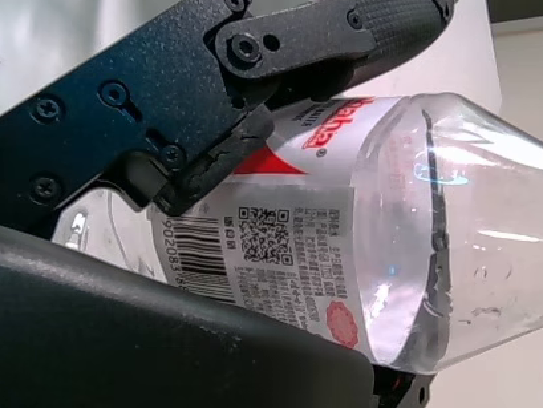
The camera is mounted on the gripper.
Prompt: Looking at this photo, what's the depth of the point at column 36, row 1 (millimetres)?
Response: Approximately 226 millimetres.

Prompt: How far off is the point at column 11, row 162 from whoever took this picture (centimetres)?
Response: I'd say 7.5 centimetres.

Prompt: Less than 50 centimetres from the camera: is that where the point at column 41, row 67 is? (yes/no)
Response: Yes.

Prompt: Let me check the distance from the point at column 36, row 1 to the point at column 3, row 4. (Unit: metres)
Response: They're about 0.014 metres apart.

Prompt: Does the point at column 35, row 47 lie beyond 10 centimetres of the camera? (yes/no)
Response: Yes.

